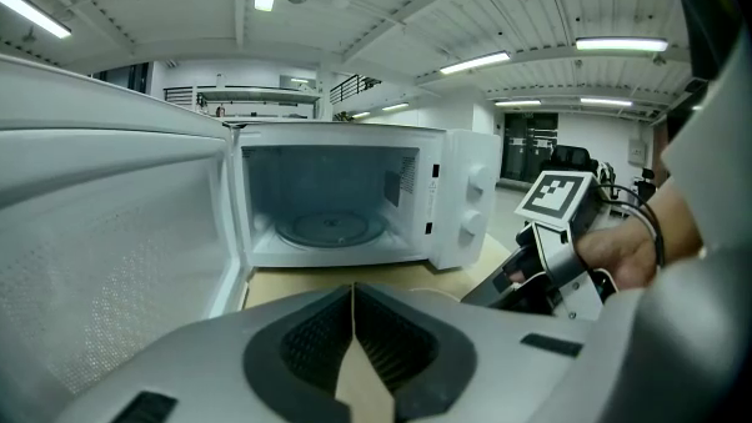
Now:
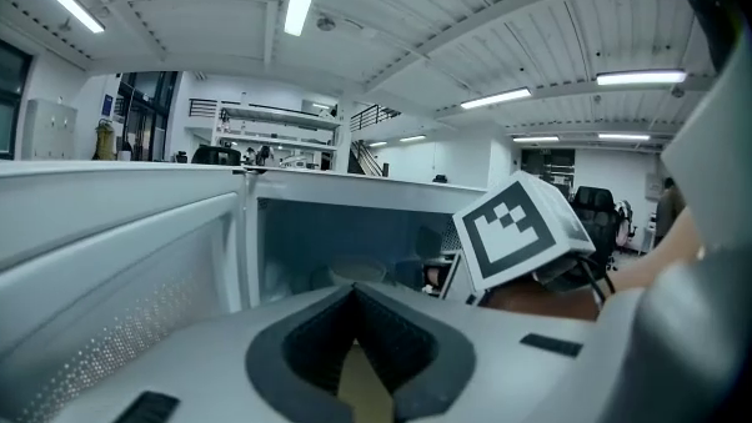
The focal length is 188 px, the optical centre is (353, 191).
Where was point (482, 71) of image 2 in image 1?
[461, 36]
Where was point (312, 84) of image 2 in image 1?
[288, 58]
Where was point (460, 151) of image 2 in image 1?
[443, 117]
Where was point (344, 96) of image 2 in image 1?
[321, 68]
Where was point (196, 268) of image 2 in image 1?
[199, 191]
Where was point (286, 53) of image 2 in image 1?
[258, 29]
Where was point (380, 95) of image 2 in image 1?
[358, 64]
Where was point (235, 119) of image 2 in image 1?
[213, 102]
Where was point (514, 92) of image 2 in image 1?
[493, 56]
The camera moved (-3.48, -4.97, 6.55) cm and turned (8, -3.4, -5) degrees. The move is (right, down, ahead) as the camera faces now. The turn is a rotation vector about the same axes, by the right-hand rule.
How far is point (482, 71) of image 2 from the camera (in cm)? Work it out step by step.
In image 1: (461, 36)
Lens distortion: too large to triangulate
Depth ≈ 241.9 cm
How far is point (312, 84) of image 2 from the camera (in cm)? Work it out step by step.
In image 1: (288, 58)
Lens distortion: too large to triangulate
Depth ≈ 312.6 cm
